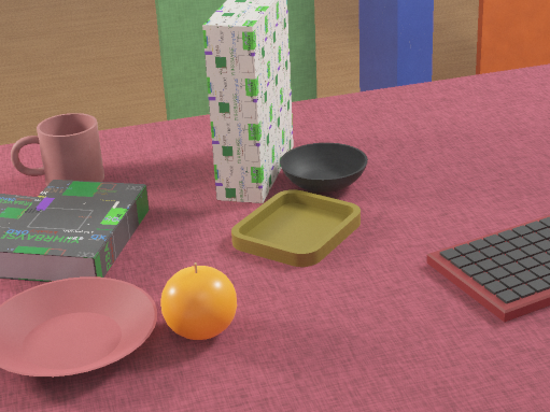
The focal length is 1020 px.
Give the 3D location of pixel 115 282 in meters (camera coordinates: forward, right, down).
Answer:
(1.031, -0.161, 0.077)

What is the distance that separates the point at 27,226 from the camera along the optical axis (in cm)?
112.2

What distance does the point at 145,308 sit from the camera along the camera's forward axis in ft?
3.25

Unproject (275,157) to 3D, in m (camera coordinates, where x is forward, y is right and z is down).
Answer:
(1.262, 0.000, -0.060)

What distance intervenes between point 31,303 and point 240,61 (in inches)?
13.82

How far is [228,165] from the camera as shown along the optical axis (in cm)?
120.4

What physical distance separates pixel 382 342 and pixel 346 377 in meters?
0.06

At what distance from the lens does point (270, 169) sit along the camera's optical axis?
4.082 ft

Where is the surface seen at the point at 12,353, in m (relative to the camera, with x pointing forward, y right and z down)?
(0.954, -0.245, 0.137)

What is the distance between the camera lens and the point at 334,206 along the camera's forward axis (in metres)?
1.18

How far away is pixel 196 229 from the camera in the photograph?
46.00 inches

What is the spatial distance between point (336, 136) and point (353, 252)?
31.5 cm

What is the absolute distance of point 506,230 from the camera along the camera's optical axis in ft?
3.60

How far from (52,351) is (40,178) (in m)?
0.40

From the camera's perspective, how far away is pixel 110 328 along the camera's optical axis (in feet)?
3.25

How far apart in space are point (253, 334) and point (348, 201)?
0.29 m

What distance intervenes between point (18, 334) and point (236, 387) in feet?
0.75

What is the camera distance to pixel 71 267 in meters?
1.07
